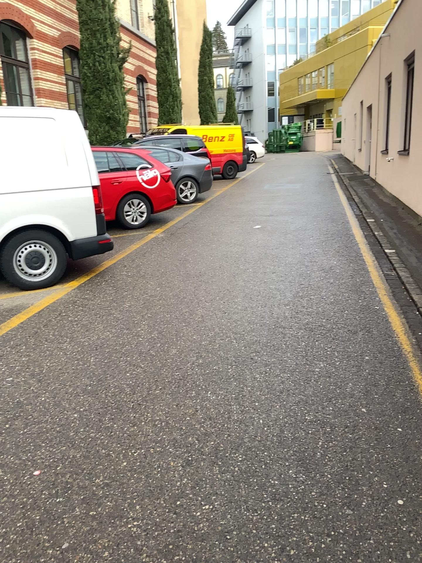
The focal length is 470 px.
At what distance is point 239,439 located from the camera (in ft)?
8.09

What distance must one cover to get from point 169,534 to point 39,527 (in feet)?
1.80

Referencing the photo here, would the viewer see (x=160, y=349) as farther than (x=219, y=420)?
Yes

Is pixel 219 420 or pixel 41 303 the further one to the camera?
pixel 41 303

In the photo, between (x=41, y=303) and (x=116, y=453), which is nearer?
(x=116, y=453)

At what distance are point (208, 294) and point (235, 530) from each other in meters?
2.89

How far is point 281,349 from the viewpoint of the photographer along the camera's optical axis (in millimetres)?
3504

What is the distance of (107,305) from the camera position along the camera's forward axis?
14.7 ft

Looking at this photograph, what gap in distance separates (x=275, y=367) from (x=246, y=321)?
84 cm

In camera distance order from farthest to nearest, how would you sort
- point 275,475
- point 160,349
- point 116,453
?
point 160,349 → point 116,453 → point 275,475

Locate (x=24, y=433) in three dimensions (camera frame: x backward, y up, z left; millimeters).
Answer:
(-2570, -867, 1021)

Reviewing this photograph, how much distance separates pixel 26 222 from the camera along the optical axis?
4840mm

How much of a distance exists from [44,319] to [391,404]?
9.77 feet

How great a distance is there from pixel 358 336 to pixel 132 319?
1916 millimetres

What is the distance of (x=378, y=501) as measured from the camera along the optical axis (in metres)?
2.04

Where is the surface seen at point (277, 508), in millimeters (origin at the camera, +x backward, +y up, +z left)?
(-2016, -1002, -288)

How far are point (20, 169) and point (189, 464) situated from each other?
3.67m

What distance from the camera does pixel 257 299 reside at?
4.54 metres

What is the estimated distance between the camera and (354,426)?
8.39 feet

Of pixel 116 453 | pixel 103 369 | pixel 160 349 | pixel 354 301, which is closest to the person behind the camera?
pixel 116 453

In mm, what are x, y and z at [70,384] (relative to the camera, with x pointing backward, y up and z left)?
(-3068, -718, 916)

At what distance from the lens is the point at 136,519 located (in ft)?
6.49

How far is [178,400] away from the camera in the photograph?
9.34 feet
